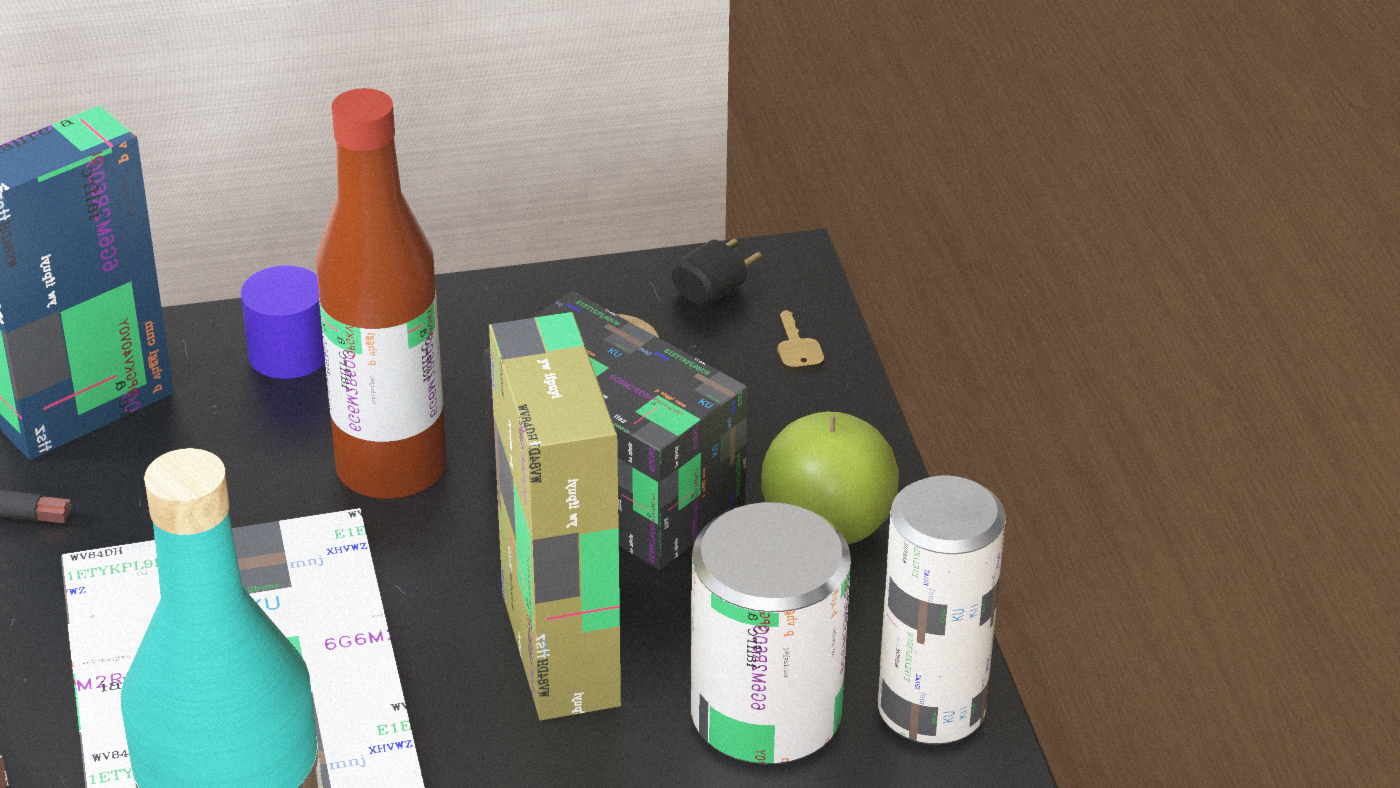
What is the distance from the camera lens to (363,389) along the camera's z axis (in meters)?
1.46

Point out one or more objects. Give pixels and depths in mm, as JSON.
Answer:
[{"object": "can", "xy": [768, 632], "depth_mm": 1301}, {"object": "box", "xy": [557, 513], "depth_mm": 1300}]

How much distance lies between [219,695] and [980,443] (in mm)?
1786

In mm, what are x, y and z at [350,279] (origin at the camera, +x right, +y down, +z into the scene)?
(-176, -58, 1420)

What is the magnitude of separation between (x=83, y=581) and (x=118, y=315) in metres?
0.16

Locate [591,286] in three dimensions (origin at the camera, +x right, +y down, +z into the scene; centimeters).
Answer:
(-6.3, -6.3, 165.4)

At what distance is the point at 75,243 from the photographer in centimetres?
147.4

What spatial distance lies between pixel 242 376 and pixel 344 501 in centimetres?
12.5

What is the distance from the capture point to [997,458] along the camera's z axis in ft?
9.21

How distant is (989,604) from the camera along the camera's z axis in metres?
1.32

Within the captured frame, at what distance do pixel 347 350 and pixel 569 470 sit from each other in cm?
21.1

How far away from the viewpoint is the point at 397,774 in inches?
52.35

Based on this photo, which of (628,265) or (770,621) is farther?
(628,265)

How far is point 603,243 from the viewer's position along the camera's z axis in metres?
2.07

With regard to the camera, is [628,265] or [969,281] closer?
[628,265]

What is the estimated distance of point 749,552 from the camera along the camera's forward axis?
1.32 meters

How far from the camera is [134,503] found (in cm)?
150.4
